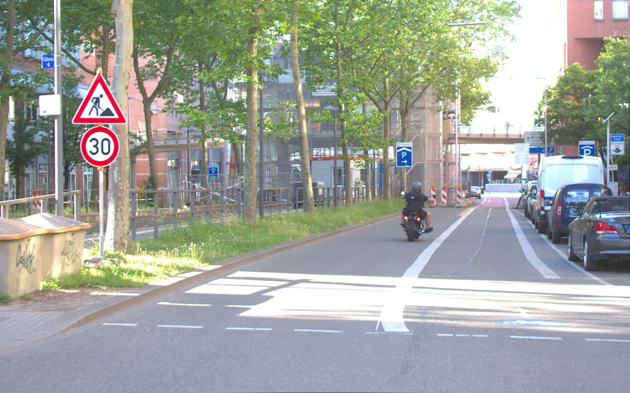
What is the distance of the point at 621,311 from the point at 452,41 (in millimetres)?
50071

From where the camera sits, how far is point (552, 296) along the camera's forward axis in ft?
51.6

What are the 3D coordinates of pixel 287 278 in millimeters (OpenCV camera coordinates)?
(-403, 1375, 18001)

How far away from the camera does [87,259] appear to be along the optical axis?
15636 mm

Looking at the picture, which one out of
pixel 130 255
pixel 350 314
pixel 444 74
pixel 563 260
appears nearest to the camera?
pixel 350 314

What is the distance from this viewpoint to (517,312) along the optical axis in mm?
13827

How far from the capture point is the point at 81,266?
15234 mm

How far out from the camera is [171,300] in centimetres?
1451

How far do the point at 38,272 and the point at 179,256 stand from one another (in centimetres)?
660

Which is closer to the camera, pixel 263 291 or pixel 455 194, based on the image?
pixel 263 291

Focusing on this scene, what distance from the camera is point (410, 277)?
18626mm

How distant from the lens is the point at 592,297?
51.5ft

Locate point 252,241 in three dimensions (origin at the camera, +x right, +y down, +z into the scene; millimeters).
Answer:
(-1297, 1034, 24017)

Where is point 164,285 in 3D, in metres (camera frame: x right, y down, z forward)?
(-2.06, 1.28, 15.66)

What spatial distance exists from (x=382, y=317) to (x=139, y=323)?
2765 mm

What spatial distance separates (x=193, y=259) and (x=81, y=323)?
7.68 meters

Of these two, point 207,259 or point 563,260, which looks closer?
point 207,259

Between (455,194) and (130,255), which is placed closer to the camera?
(130,255)

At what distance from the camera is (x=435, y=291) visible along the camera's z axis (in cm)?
1623

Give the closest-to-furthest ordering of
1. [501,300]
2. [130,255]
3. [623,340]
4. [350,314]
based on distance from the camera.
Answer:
[623,340] < [350,314] < [501,300] < [130,255]

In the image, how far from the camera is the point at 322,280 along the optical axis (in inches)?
699

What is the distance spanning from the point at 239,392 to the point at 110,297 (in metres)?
5.93

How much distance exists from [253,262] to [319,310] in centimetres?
695
